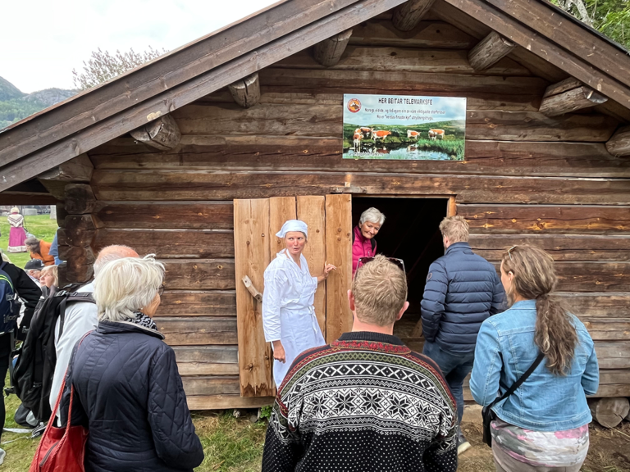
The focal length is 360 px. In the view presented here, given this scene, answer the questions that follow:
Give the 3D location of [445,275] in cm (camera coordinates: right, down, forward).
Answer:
(100, 31, 274)

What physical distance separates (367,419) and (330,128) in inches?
112

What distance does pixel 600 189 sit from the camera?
3.72 meters

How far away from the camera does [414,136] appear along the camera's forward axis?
353 centimetres

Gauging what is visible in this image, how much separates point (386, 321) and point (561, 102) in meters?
3.25

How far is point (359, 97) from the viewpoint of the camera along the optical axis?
3473 millimetres

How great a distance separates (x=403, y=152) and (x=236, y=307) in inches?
89.1

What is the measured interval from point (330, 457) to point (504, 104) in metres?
3.68

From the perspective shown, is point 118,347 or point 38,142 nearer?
point 118,347

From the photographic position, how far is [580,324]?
182 centimetres

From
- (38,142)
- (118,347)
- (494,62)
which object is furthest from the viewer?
(494,62)

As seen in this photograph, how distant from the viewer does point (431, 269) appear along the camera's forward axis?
2865mm

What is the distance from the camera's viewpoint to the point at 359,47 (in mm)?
3447

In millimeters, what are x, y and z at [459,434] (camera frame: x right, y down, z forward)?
(1367, 1878, 3369)

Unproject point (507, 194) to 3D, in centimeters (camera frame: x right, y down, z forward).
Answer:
(198, -43, 367)

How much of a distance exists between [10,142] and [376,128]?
297 cm

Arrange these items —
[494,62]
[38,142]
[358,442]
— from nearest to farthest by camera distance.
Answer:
[358,442], [38,142], [494,62]

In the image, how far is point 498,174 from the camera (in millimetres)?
3652

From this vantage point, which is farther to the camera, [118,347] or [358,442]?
[118,347]

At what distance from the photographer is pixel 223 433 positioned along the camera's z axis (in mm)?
3502

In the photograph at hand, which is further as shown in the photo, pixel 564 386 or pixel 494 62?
pixel 494 62

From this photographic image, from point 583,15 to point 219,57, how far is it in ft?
42.7

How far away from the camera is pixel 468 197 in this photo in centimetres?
363
